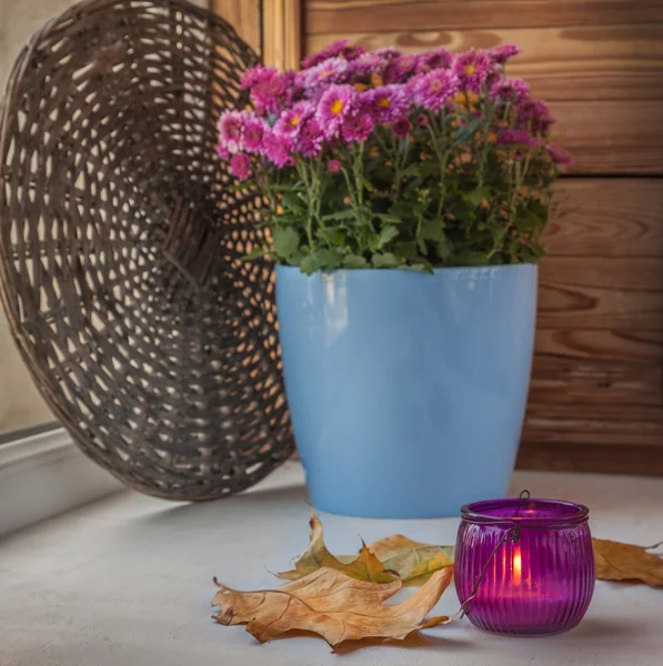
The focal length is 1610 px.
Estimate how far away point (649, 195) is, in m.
1.236
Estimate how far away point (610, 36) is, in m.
1.231
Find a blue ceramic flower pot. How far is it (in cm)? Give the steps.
Position in the image: (408, 384)
Endpoints: (330, 511), (476, 269)
Size in the image = sqrt((476 - 330)^2 + (511 - 269)^2) = 283 px
Actual size ≈ 18.9 cm
Distance = focal length * actual size / size in the image = 1610 * 18.9 / 283 = 107.5 cm
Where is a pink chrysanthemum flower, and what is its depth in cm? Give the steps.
Position in the image: (334, 108)
Endpoints: (324, 132), (344, 86)
Size in the image = sqrt((344 - 324)^2 + (132 - 86)^2) = 50 px
Actual size ≈ 3.2 cm
Distance = focal length * actual size / size in the image = 1610 * 3.2 / 50 = 103.0 cm
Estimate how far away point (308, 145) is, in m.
1.026
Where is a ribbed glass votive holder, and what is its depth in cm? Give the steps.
Position in the image: (524, 565)
Endpoints: (459, 531), (590, 599)
Size in the image = sqrt((590 - 459)^2 + (599 - 531)^2) = 148 px
Actual size ≈ 7.7 cm
Distance = focal length * actual size / size in the image = 1610 * 7.7 / 148 = 83.8 cm
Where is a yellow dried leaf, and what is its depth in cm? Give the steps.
Position in the image: (332, 607)
Endpoints: (219, 609), (439, 598)
Size in the image = sqrt((439 - 219)^2 + (609 - 598)^2) = 220 px
Actual size ≈ 11.7 cm
Distance = focal length * actual size / size in the image = 1610 * 11.7 / 220 = 85.6 cm
